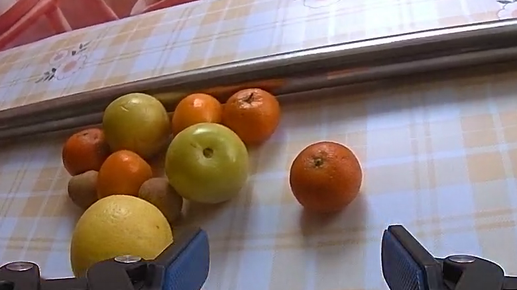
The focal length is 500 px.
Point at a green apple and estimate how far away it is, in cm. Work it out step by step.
Pixel: (208, 169)
Opposite edges: (164, 163), (248, 163)
Apparent size = 248 - 164 = 84 px
Physical size ≈ 4.8 cm
Distance = focal length × physical size / apparent size = 500 × 4.8 / 84 = 28.6 cm
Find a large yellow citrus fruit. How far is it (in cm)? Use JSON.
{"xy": [116, 226], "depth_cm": 23.5}
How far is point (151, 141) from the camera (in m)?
0.32
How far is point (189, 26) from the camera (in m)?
0.46
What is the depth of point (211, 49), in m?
0.41
